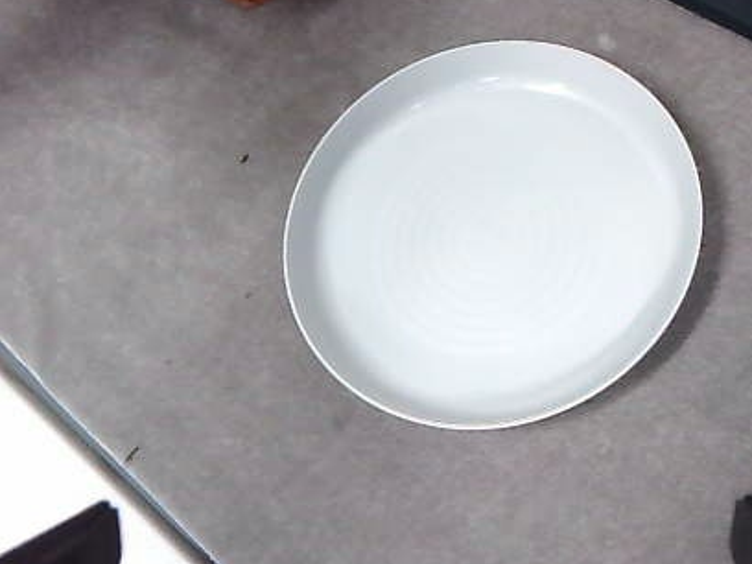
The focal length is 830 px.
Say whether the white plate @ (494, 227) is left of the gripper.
No.
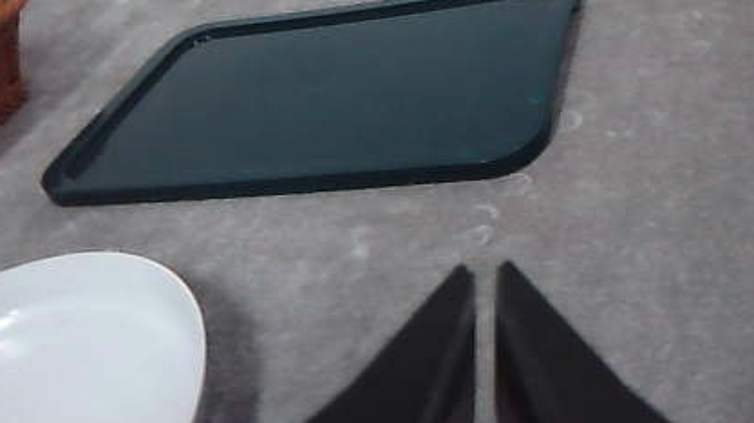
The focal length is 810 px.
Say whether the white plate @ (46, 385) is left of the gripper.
Yes.
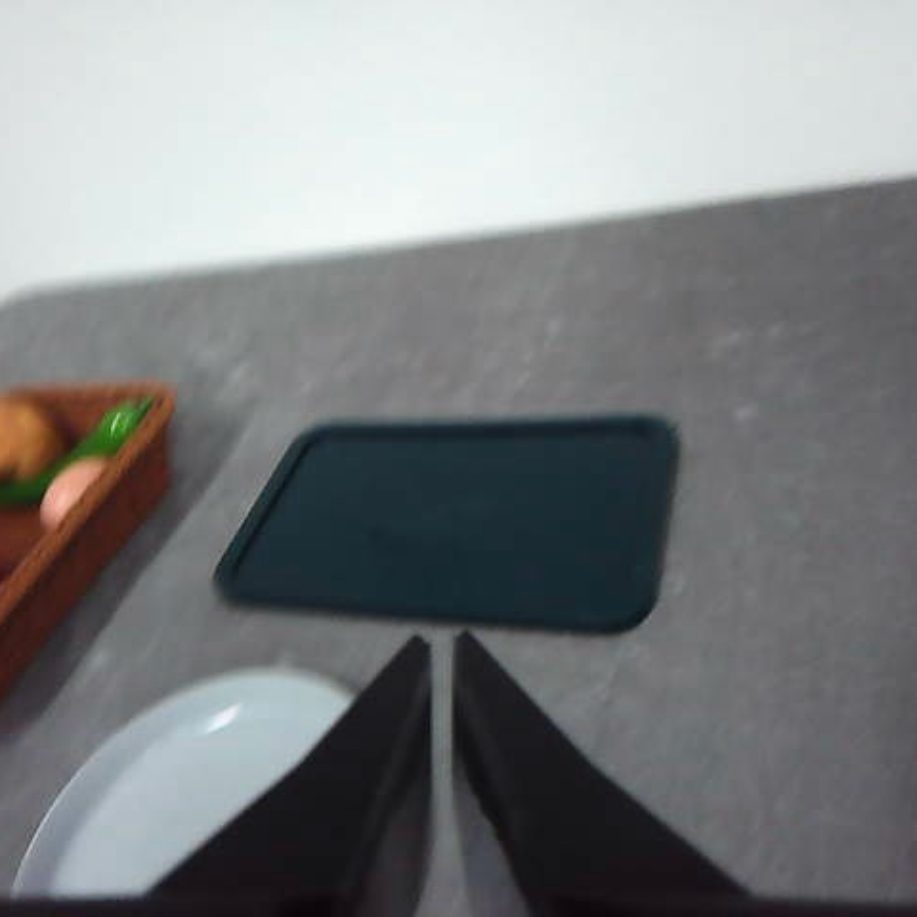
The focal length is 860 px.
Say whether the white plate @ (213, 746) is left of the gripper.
Yes.
